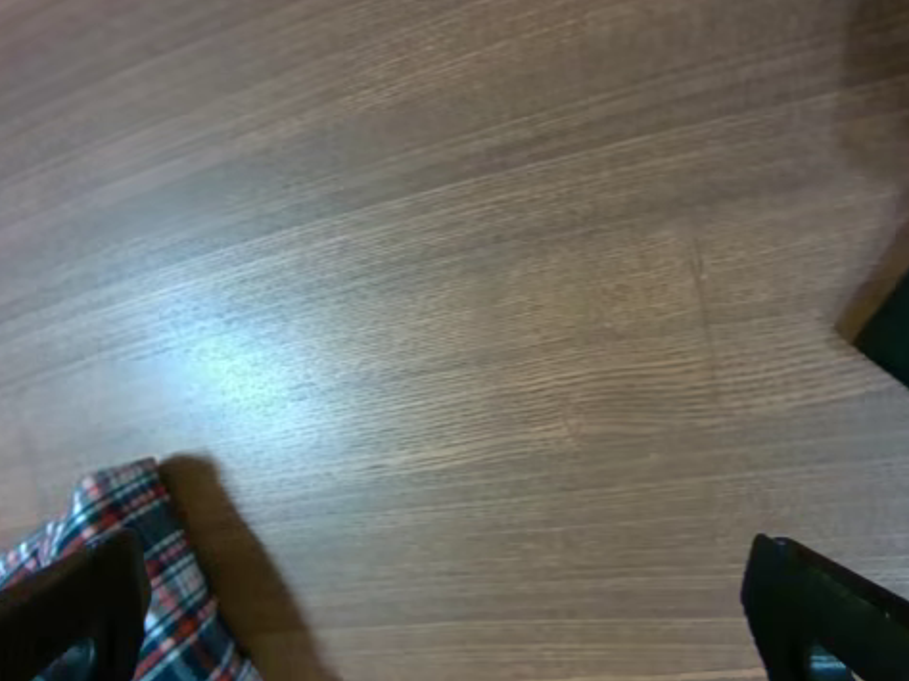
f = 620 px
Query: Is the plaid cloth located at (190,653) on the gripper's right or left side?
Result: Left!
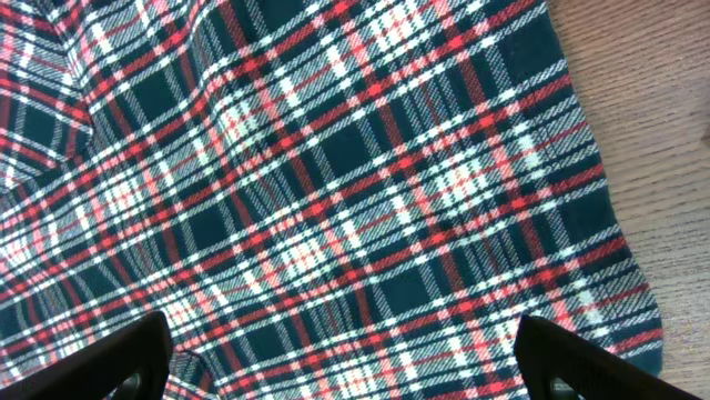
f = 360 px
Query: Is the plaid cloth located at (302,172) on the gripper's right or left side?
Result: Left!
